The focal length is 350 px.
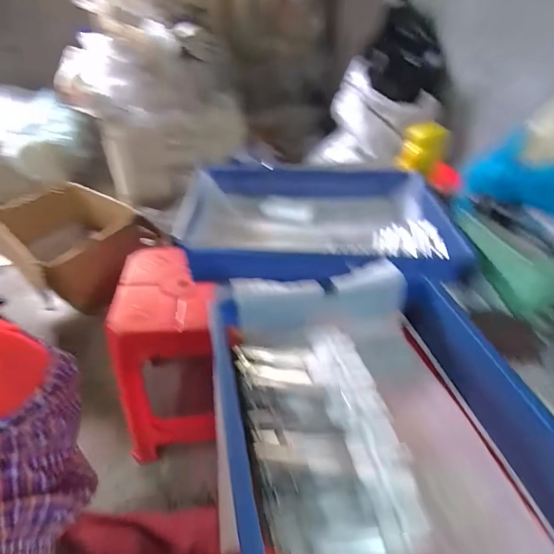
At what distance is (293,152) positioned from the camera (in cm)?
141.5

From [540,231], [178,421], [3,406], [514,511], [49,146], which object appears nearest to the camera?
[3,406]

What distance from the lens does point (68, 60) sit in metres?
1.022

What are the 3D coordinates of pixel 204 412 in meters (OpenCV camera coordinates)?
(-0.173, 0.322, 0.821)

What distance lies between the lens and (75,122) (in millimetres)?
1603

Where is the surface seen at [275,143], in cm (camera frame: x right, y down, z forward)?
(-0.5, -53.7, 139.1)

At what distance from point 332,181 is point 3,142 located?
5.232 feet

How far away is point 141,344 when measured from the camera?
65.6cm

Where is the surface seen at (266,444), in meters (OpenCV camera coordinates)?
(-0.009, 0.147, 0.303)

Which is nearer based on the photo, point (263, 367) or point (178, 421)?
point (263, 367)

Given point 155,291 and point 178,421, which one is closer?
point 155,291

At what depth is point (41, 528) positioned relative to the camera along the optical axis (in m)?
0.266

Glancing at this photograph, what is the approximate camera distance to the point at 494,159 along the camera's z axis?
0.553 m

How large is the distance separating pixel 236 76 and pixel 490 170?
1.040m

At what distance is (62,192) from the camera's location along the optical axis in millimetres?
1165

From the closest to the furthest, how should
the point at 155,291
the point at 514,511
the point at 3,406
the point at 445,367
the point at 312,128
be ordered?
the point at 3,406 < the point at 514,511 < the point at 445,367 < the point at 155,291 < the point at 312,128

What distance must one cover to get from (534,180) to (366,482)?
48.3 cm

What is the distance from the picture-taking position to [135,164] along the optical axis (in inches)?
44.24

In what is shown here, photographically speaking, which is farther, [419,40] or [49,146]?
[49,146]

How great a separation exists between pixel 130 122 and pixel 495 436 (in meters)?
1.184

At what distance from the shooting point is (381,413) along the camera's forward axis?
0.301 m

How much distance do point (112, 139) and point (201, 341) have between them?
0.767m

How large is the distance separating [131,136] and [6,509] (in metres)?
1.039
